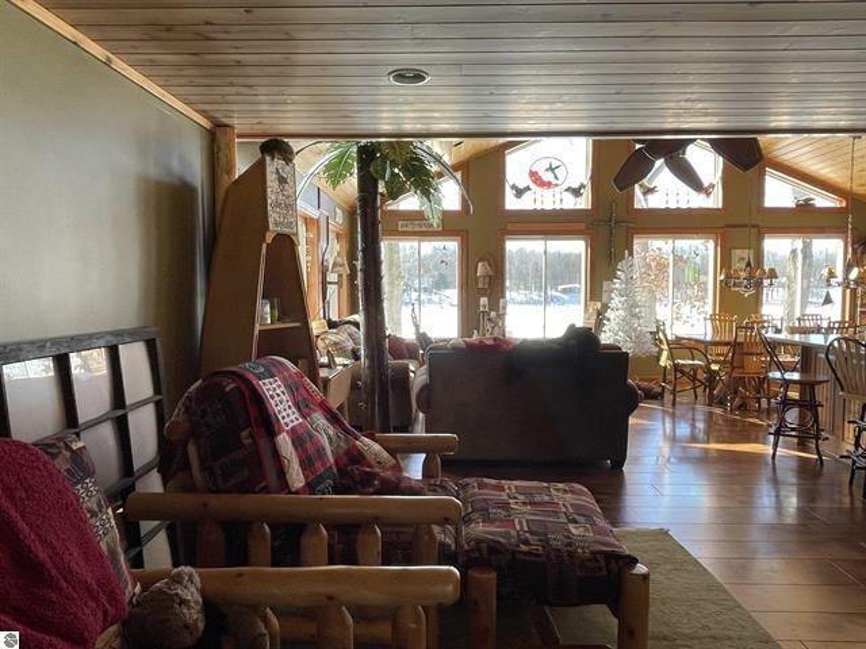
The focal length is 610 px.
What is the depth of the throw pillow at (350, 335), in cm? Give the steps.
Opposite edges: (339, 325), (361, 348)
Physical span ≈ 32.5 cm
Span in pixels = sqrt((361 - 339)^2 + (348 - 325)^2) = 32 px
Distance = focal length * physical span / span in pixels = 610 * 32.5 / 32 = 619.5 cm
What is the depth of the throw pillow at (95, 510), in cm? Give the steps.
Opposite edges: (44, 437), (135, 590)
Physical span ≈ 38.2 cm
Span in pixels = sqrt((135 - 44)^2 + (590 - 437)^2) = 178 px
Distance = focal length * physical span / span in pixels = 610 * 38.2 / 178 = 130.9 cm
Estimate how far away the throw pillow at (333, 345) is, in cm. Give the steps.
Opposite edges: (316, 345), (354, 346)
Physical span ≈ 34.2 cm
Span in pixels = sqrt((354 - 316)^2 + (346 - 345)^2) = 38 px
Distance = focal length * physical span / span in pixels = 610 * 34.2 / 38 = 549.0 cm
